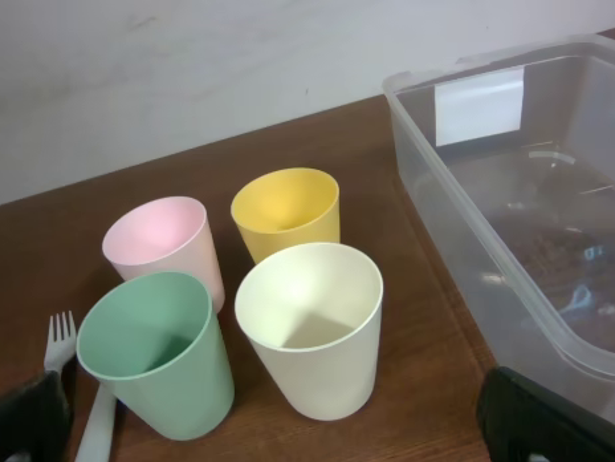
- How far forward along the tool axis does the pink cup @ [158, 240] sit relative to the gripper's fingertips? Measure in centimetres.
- 23.5 cm.
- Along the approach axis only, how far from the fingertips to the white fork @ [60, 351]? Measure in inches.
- Approximately 7.8 in.
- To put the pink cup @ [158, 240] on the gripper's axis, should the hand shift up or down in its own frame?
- In gripper coordinates, the vertical direction toward the pink cup @ [158, 240] is down.
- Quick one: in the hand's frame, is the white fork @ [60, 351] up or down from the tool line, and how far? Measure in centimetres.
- The gripper's vertical error to the white fork @ [60, 351], expressed in its own frame, is 15.8 cm down.
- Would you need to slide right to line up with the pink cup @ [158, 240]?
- No.
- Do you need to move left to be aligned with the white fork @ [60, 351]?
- Yes.
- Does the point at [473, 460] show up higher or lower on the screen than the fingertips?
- The point at [473, 460] is lower in the photo.
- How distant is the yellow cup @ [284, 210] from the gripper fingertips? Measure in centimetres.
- My estimate: 24.9 cm.
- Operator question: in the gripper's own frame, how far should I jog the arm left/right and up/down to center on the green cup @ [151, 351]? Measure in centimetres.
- To line the gripper up with the green cup @ [151, 351] in its own frame, it should move 8.6 cm to the left and 12.3 cm down.
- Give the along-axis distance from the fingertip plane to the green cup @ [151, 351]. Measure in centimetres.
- Roughly 15.7 cm ahead of the tips.
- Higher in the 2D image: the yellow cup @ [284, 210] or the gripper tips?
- In the 2D image, the yellow cup @ [284, 210] appears higher than the gripper tips.
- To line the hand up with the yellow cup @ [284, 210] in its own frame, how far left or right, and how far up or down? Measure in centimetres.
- It's 0.4 cm to the right and 5.6 cm down.
